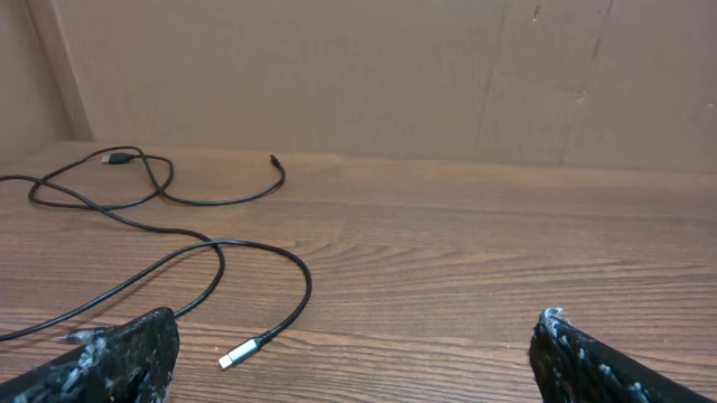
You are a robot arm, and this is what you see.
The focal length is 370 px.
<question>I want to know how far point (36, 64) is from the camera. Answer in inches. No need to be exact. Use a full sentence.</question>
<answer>Relative to the camera, point (36, 64) sits at a depth of 24 inches.</answer>
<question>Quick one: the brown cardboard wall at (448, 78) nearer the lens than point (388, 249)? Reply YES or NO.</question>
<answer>NO</answer>
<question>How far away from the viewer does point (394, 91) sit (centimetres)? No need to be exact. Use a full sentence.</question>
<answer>Point (394, 91) is at a depth of 58 centimetres.</answer>
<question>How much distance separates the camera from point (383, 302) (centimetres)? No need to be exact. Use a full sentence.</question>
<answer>In this image, the depth of point (383, 302) is roughly 33 centimetres.</answer>
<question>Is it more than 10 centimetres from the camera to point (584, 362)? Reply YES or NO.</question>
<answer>NO</answer>
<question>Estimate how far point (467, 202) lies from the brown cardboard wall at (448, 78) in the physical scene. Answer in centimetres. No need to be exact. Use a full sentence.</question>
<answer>As the crow flies, the brown cardboard wall at (448, 78) to point (467, 202) is 20 centimetres.</answer>
